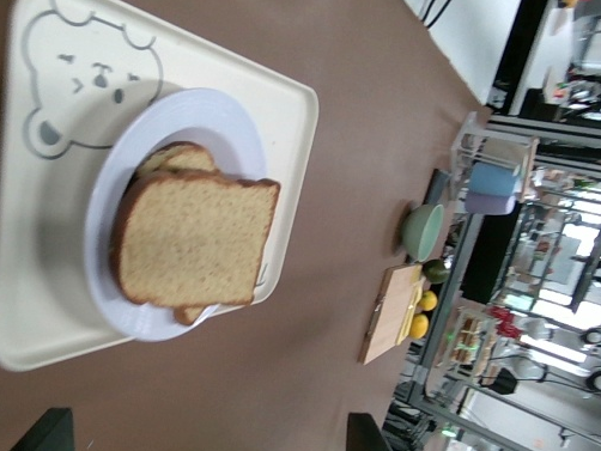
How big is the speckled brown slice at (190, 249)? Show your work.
Real size ≈ 11.2 cm
Edge pixels: (183, 307), (201, 171)
Size in pixels = √((201 - 183)² + (307 - 171)²) = 137 px
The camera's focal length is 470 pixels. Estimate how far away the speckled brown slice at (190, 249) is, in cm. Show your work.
Depth = focal length · real size / size in pixels = 470 · 11.2 / 137 = 38.4 cm
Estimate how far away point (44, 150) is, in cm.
31.1
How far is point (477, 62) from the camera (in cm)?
110.8
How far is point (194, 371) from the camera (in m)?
0.536
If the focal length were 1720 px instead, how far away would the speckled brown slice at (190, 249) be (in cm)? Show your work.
Depth = focal length · real size / size in pixels = 1720 · 11.2 / 137 = 140.6 cm
